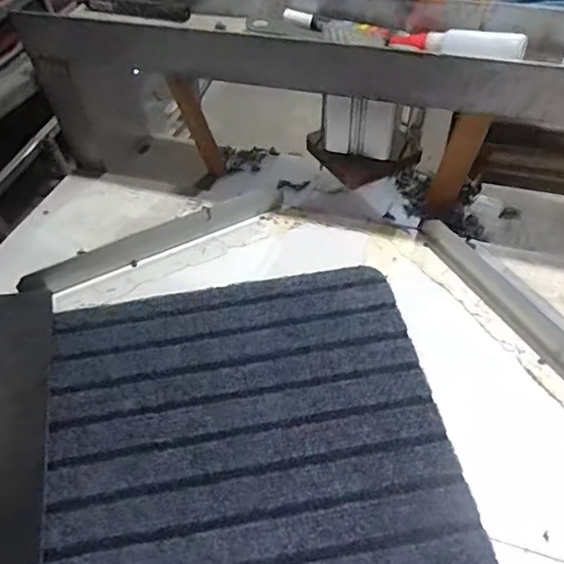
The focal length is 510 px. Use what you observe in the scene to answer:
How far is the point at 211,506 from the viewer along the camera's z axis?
401mm

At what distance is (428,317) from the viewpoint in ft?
1.685

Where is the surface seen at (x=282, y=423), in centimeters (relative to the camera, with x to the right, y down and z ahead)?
(0.0, 12.4, 44.4)

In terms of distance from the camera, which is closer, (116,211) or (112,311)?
(112,311)

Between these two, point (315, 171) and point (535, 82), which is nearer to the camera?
point (535, 82)

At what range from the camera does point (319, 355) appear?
0.485 metres

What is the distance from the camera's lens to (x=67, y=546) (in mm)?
383

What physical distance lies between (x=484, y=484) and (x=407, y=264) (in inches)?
9.53

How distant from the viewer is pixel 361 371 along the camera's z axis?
0.474 m

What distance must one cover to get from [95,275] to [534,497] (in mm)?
475

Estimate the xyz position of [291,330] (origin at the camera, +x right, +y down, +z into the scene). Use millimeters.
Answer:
(9, 48, 506)

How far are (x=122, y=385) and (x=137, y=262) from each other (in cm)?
16.4

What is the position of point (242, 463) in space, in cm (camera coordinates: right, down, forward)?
(-3.3, 15.0, 42.3)

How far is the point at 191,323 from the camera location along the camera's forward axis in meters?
0.523

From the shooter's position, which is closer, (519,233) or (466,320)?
(466,320)

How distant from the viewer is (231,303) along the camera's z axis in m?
0.537

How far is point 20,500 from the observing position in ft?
1.353

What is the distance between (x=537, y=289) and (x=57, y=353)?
19.35 inches

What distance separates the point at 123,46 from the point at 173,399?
0.475 metres

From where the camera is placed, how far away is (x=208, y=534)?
387 millimetres

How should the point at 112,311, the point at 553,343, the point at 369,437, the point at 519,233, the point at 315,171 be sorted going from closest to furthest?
the point at 369,437, the point at 553,343, the point at 112,311, the point at 519,233, the point at 315,171

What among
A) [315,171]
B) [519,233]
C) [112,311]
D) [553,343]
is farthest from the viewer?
[315,171]

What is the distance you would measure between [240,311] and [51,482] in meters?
0.228
